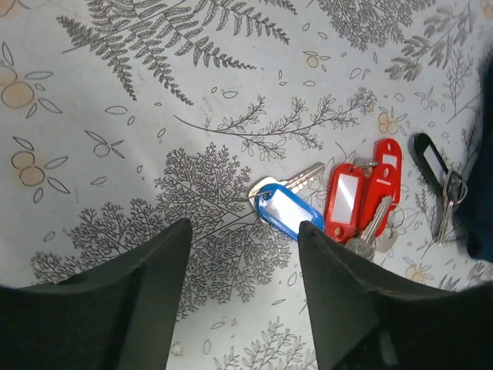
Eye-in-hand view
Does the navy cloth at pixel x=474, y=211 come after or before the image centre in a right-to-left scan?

before

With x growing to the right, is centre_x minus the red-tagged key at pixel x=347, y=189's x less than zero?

yes

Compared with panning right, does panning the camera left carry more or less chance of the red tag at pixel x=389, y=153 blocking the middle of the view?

less

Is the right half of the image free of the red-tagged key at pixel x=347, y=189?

no

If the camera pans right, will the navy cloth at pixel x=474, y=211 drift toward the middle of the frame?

yes

